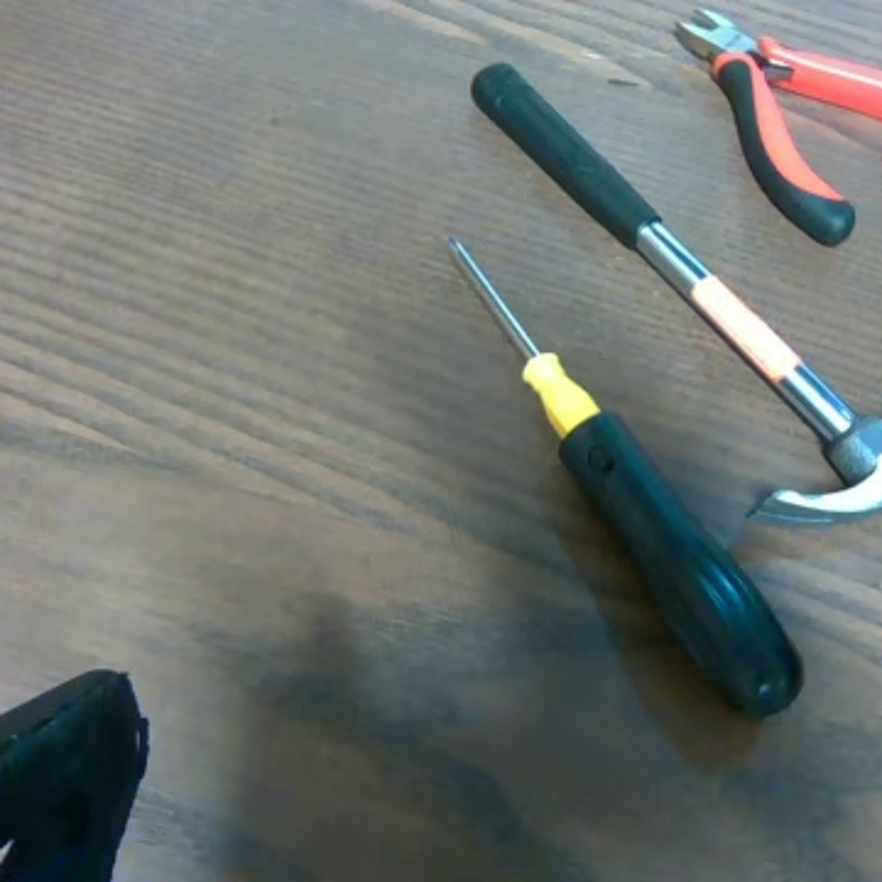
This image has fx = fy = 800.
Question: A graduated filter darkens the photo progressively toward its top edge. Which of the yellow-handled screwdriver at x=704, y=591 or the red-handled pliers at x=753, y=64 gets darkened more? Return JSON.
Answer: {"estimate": "the red-handled pliers"}

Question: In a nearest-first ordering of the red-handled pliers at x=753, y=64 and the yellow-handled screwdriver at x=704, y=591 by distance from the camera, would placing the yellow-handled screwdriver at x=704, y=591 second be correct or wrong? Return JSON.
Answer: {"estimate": "wrong"}

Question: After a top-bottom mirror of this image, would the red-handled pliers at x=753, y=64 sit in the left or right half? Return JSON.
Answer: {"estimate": "right"}

